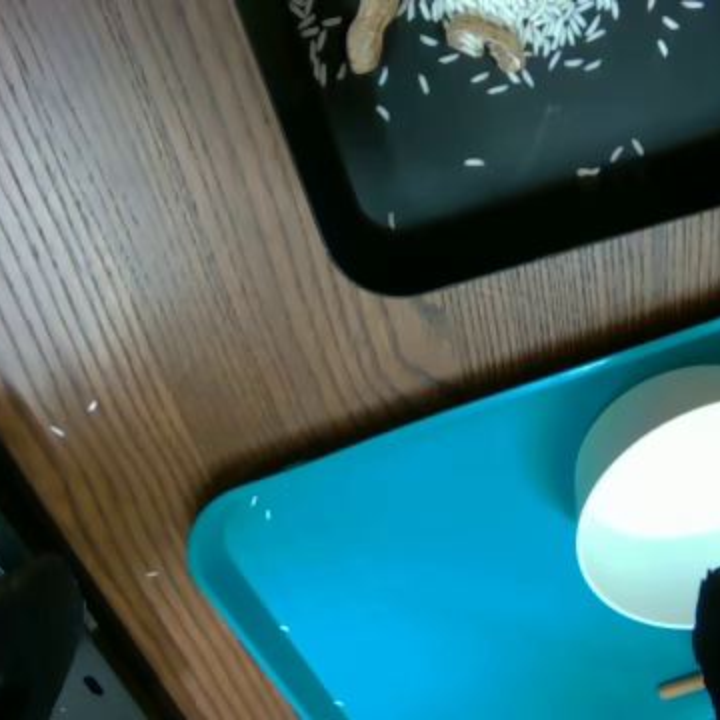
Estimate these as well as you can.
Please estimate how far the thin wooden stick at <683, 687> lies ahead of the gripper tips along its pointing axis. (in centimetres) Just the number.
18.3

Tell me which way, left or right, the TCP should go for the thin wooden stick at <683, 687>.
right

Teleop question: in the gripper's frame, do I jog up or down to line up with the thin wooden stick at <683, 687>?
down

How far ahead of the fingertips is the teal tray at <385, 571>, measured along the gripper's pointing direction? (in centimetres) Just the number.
17.9

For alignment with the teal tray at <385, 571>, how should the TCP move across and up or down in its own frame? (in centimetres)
0.2 to the left / 16.8 down

